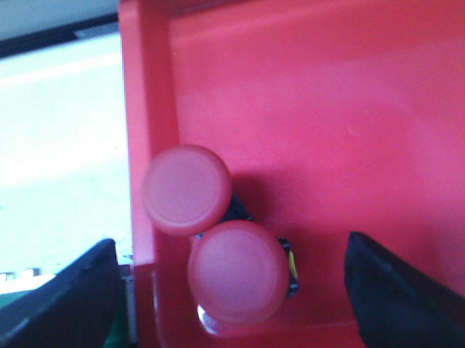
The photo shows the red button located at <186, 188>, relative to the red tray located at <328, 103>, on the left.
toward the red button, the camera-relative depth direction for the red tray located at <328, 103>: closer
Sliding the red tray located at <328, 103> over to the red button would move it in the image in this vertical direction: down.
